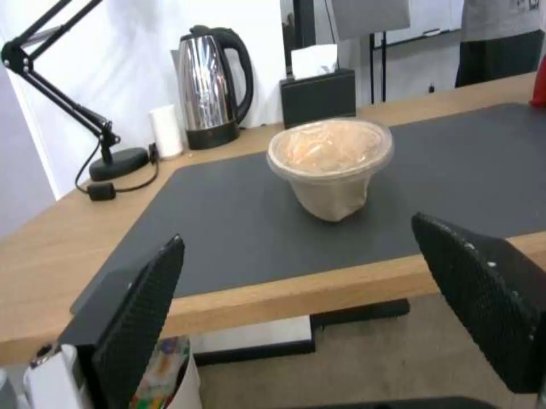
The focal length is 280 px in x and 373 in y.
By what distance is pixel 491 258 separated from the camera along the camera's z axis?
0.269ft

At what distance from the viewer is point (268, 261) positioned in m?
0.30

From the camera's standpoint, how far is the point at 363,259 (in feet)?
0.90

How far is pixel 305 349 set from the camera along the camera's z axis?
4.109ft

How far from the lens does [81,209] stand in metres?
0.55

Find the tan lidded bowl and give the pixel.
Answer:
(331,162)

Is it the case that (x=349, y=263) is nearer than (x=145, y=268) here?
No

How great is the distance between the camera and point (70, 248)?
1.364 ft

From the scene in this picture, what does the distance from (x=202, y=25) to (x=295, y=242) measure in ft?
1.96

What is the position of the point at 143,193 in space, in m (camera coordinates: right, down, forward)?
(-0.256, -0.027, 0.548)

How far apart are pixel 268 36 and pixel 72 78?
2.031ft

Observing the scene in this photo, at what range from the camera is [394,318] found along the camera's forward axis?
132.8cm

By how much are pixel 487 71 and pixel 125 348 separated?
140.3 centimetres

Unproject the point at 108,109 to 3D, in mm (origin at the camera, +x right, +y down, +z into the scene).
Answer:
(-525, -248, 876)

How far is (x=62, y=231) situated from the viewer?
1.551ft

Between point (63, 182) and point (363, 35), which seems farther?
point (363, 35)

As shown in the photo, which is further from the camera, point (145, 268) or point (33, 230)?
point (33, 230)

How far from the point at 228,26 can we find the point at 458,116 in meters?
0.62
